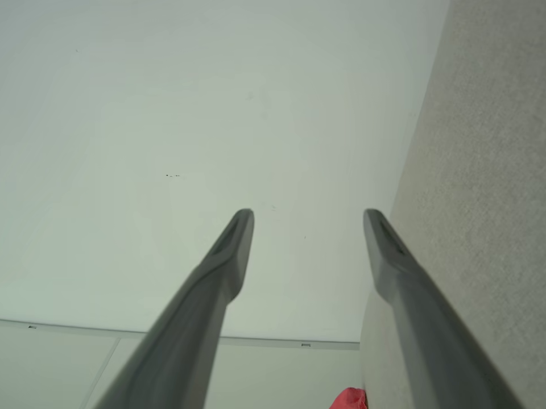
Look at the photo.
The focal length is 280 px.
Let me know the depth of the surface at (260,61). Give it in m.
0.541 meters
The surface at (436,144) or the surface at (485,124): which one is farther away from the camera?
the surface at (436,144)
Give me the range from the camera to the surface at (459,258). Give it in m.
0.228 meters
What's the depth to the surface at (23,342) (m)?
1.100 meters
What distance separates the surface at (215,138) from the camera (m)?
0.660 meters
the depth at the surface at (296,203) (m)?
0.735 meters
